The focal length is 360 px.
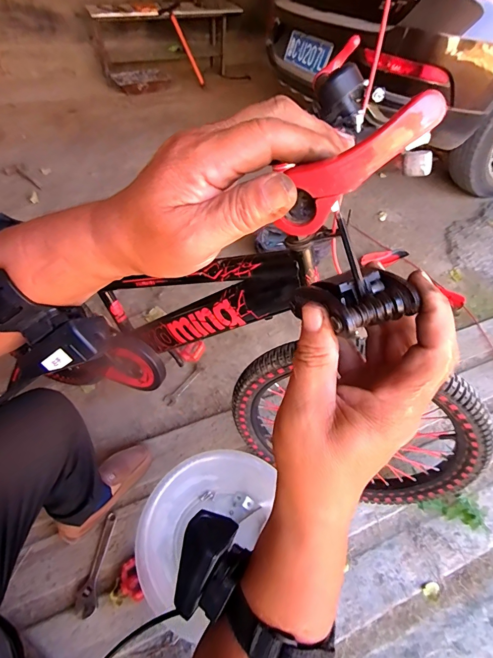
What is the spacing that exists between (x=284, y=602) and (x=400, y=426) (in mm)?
122

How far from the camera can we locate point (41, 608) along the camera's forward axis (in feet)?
2.377

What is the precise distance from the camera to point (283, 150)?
6.99 inches

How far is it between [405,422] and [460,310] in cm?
138.2

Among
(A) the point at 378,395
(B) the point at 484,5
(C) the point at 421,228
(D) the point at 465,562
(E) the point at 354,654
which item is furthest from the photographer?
(C) the point at 421,228

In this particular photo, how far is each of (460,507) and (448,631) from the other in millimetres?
249

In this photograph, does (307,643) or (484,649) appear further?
(484,649)

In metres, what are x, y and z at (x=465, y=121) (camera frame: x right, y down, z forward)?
(0.988, -0.936, 1.612)

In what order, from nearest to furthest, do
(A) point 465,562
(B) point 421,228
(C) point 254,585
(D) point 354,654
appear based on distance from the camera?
(C) point 254,585
(D) point 354,654
(A) point 465,562
(B) point 421,228

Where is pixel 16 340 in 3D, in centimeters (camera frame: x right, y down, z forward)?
(-18.4, 0.9, 28.6)

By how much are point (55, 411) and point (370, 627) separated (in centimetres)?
73.9

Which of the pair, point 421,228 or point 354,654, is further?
point 421,228

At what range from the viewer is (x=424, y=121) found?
0.152 meters

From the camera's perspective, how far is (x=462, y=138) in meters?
1.664

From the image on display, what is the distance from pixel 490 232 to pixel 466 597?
1.565 m

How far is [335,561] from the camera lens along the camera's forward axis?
0.693ft

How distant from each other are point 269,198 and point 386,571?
0.905 m

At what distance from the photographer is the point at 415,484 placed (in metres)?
0.773

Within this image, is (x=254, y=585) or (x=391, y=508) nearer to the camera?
(x=254, y=585)

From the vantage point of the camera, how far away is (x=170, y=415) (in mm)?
1056

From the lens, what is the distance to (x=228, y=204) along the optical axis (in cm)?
18.3

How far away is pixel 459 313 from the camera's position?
1.351 m

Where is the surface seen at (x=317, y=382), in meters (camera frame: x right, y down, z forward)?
(0.040, 0.030, 0.199)
